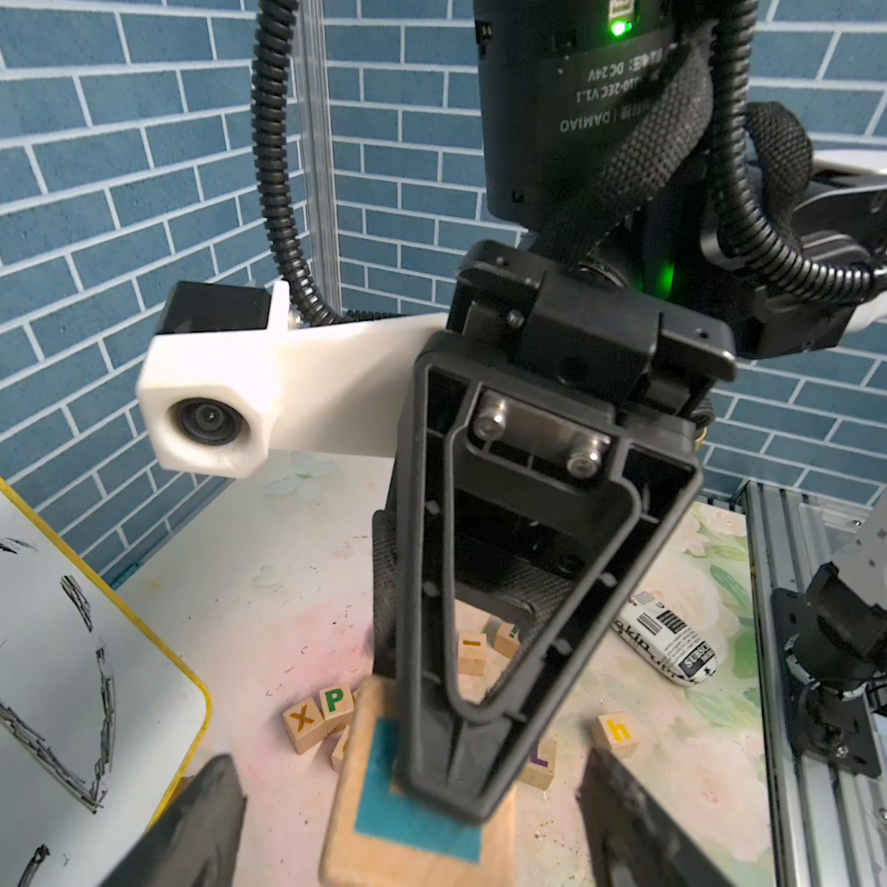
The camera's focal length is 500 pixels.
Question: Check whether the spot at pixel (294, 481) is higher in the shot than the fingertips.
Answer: yes

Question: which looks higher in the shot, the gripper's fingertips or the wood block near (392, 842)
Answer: the gripper's fingertips

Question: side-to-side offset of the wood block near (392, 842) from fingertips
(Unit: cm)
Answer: 0.3 centimetres to the left

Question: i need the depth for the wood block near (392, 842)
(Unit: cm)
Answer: 7.8 centimetres

